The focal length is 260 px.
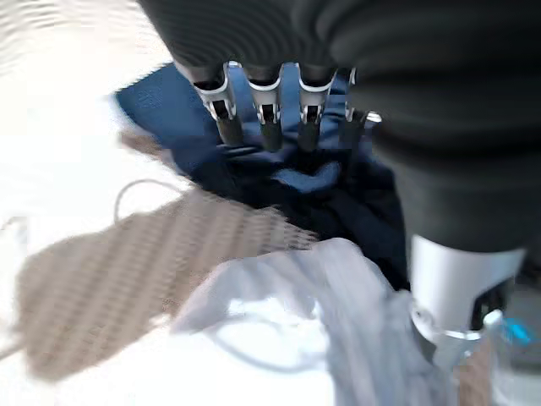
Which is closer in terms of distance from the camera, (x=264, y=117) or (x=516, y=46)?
(x=516, y=46)

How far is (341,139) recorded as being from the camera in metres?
0.20

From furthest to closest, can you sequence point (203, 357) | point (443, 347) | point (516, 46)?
point (203, 357), point (443, 347), point (516, 46)

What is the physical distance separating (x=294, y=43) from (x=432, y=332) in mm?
103

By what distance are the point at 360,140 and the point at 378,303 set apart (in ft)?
0.41

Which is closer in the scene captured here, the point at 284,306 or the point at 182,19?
the point at 182,19

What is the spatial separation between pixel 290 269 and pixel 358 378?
0.07 m

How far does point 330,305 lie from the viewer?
0.16m

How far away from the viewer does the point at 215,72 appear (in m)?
0.12

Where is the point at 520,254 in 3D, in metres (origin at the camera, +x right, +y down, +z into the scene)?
(0.060, 0.009, 0.065)

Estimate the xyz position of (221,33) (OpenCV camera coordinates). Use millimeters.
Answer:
(-14, -48, 69)

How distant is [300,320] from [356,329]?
0.03m

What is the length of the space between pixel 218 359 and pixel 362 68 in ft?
0.49

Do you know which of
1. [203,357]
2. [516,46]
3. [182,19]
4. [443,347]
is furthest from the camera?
[203,357]

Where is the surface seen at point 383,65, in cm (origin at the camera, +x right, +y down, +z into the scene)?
(2.1, -3.0, 5.2)

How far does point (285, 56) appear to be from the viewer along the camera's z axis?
7.1 centimetres

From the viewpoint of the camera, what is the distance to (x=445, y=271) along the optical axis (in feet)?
0.24

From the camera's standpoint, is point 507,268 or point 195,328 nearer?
point 507,268

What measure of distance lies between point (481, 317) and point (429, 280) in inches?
0.80

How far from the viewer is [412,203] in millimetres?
67

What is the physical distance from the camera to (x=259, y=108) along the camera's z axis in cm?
15.8

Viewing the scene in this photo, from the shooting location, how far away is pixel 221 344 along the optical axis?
14.7 cm

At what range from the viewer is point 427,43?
45 mm
